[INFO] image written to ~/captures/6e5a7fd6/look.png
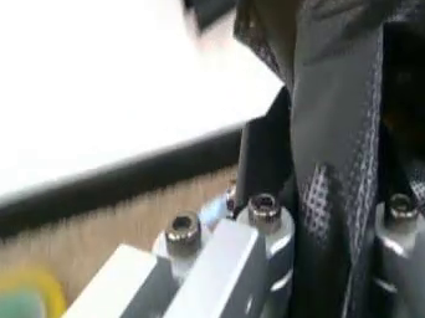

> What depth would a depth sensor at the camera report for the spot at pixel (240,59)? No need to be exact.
52cm from the camera.
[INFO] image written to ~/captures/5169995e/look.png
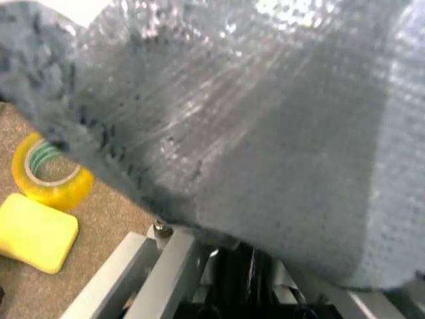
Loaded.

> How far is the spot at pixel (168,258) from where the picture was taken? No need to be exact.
About 7cm.
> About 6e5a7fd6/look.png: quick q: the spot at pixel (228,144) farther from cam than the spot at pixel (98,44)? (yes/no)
yes
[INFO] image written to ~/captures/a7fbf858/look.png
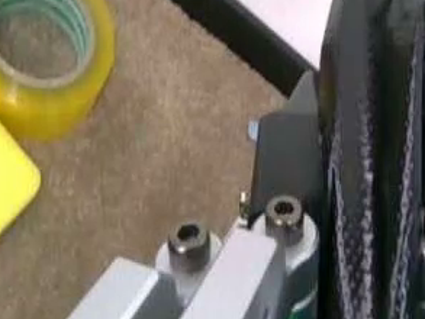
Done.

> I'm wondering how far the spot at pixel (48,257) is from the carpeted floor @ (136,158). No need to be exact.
Around 10cm.
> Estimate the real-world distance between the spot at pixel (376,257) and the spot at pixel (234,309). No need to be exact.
Close to 3cm.
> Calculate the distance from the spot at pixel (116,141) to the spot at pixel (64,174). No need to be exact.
Around 5cm, point to point.
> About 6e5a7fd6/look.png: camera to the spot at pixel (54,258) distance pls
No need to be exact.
54cm or so.
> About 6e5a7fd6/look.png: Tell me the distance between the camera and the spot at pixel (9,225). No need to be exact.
That's 55cm.
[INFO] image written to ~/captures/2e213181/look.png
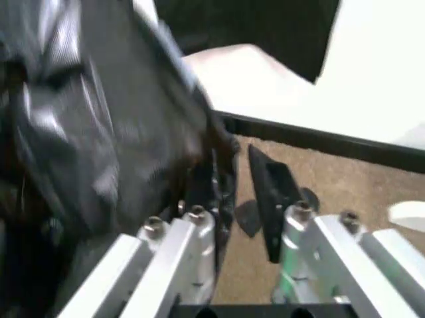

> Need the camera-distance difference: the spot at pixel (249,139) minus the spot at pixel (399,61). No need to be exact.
Just about 22cm.
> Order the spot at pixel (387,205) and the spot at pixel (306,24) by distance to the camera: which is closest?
Going with the spot at pixel (306,24).
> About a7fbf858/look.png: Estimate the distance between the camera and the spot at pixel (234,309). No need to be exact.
The depth is 7cm.
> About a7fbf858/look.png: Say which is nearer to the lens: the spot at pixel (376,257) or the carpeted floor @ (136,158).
The spot at pixel (376,257) is in front.
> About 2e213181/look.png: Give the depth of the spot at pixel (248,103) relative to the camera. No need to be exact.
It's roughly 51cm from the lens.
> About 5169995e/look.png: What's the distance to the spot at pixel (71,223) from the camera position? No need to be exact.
Looks like 36cm.
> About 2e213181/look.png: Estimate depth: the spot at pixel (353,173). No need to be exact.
I'd say 49cm.
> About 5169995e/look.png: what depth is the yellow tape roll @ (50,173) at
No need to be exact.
About 40cm.
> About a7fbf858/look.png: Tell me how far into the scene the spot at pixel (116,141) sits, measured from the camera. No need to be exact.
Depth: 46cm.
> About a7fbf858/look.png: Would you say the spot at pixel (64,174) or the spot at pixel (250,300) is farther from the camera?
Probably the spot at pixel (64,174).
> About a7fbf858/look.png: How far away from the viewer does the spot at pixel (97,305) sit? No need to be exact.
Roughly 8cm from the viewpoint.
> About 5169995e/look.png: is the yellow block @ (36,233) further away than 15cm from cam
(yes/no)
yes
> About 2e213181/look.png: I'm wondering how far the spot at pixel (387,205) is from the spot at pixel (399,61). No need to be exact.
That's roughly 23cm.
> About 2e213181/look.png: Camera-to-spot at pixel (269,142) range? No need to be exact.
It's about 56cm away.
